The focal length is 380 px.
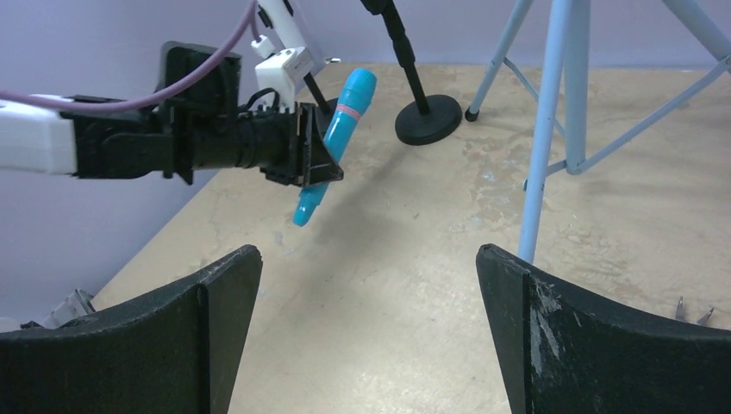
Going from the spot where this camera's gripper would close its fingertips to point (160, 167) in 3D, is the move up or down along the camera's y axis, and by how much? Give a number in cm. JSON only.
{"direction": "up", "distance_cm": 5.7}

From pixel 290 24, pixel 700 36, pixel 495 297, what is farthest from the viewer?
pixel 290 24

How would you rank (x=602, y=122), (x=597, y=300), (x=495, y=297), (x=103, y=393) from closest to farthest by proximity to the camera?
(x=103, y=393) → (x=597, y=300) → (x=495, y=297) → (x=602, y=122)

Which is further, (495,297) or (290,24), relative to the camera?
(290,24)

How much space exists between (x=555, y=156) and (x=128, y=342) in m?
0.495

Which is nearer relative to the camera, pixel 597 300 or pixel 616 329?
pixel 616 329

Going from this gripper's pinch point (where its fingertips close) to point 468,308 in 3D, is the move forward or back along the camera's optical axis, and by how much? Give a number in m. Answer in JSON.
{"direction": "forward", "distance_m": 0.239}

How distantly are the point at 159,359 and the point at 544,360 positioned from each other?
0.090 m

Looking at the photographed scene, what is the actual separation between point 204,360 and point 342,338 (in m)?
0.337

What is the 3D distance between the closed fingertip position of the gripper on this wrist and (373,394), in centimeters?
27.5

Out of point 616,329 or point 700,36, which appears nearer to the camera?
point 616,329

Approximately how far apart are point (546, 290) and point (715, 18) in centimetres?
57.0

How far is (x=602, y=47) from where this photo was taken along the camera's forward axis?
542 millimetres

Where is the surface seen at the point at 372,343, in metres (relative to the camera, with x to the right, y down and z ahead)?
(0.000, 0.141, 0.404)

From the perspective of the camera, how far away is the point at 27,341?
1.95 inches

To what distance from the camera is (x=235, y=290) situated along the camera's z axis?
0.122m

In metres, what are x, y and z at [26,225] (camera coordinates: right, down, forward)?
(-0.560, 0.020, 0.598)

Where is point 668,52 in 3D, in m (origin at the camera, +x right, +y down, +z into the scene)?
(0.398, -0.216, 0.497)

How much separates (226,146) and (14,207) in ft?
1.526

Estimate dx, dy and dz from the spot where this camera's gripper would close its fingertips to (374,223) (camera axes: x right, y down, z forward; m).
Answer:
(0.004, 0.000, 0.365)

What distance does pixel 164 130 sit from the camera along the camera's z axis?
339 millimetres

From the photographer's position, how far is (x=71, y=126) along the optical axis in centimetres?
30.0

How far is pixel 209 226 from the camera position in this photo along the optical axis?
0.661 meters

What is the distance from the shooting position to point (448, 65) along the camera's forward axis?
0.695 meters

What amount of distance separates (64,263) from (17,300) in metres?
0.083

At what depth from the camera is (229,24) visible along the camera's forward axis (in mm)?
755

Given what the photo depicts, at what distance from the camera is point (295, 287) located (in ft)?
1.626
